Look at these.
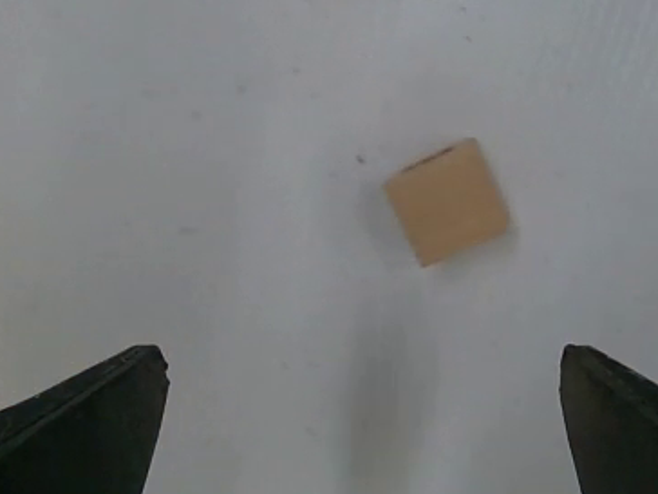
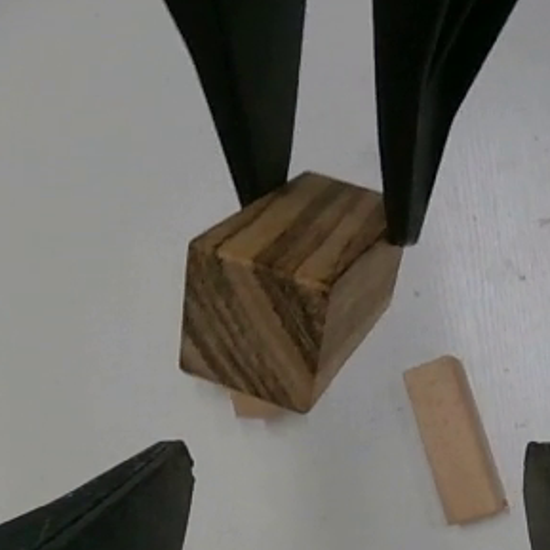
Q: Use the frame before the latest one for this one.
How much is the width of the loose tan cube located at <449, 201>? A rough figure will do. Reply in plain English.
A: 4 cm or so.
